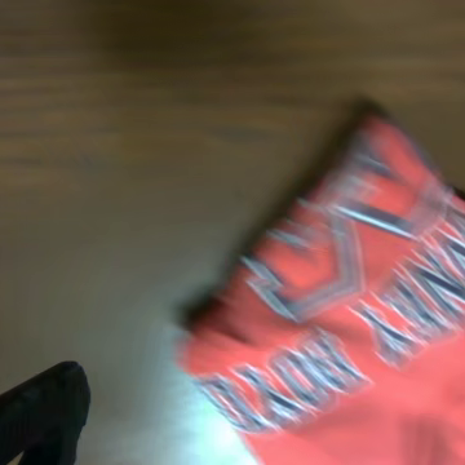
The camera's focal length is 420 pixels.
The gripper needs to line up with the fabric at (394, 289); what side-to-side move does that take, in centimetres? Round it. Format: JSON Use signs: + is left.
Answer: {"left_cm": -7}
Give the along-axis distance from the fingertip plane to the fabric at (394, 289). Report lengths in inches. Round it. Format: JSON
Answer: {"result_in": 6}
